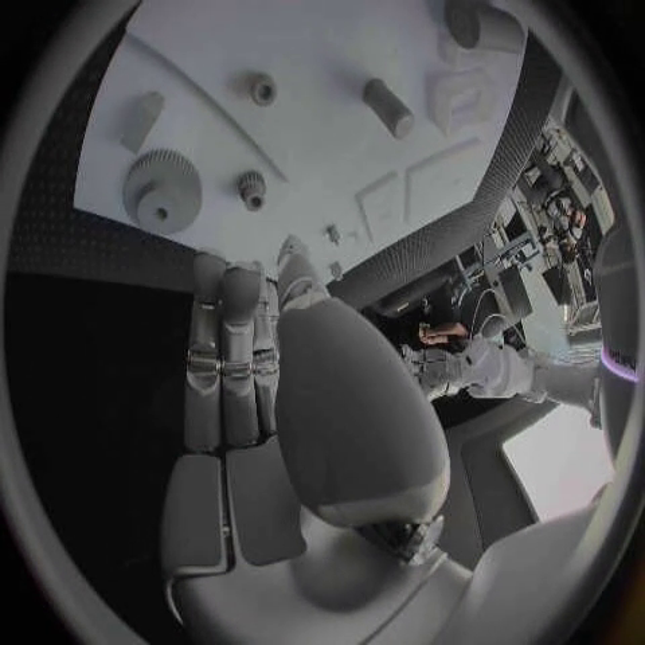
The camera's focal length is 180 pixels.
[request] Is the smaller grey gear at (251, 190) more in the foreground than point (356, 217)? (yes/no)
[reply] yes
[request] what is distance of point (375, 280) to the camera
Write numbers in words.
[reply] five hundred five millimetres
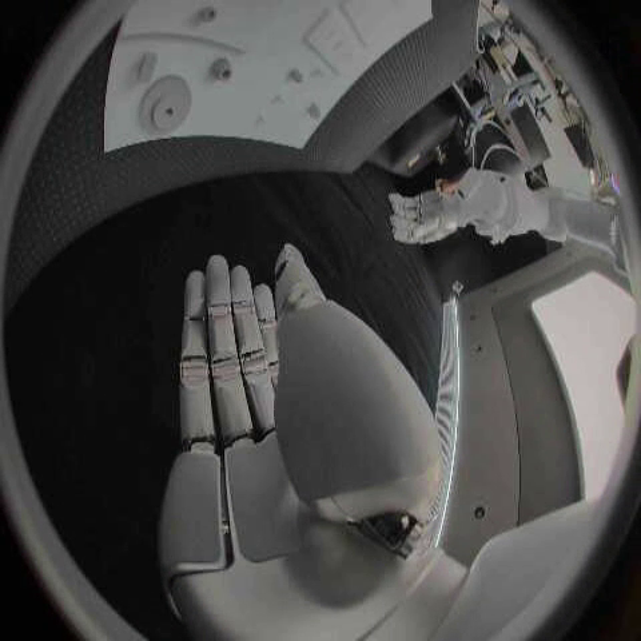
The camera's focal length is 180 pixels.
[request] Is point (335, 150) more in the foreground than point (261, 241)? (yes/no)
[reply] yes
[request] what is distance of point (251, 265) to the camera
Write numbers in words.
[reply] five hundred seventy-five millimetres
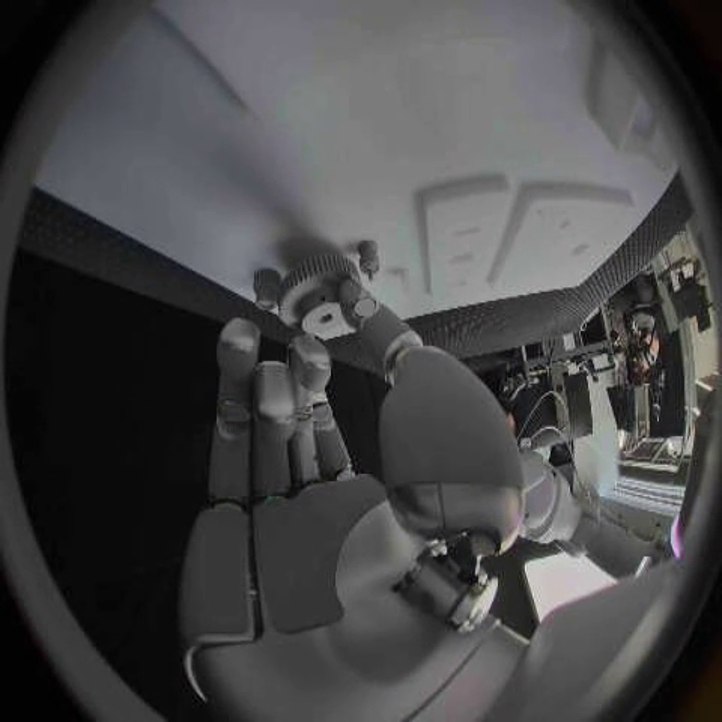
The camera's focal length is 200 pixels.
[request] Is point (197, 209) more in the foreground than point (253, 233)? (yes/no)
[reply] yes
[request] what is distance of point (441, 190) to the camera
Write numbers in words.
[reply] eighty-six millimetres
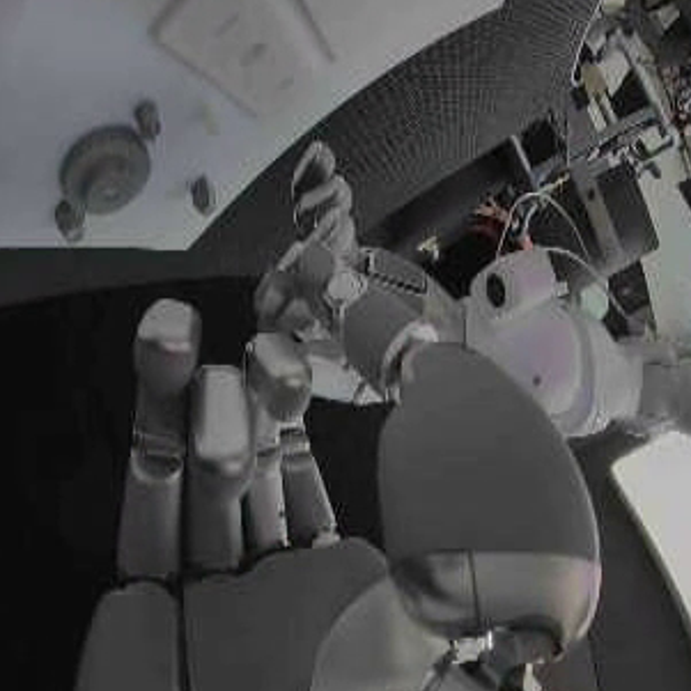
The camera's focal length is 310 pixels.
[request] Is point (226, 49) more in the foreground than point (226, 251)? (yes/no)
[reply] yes
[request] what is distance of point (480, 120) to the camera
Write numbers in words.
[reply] four hundred twenty-nine millimetres
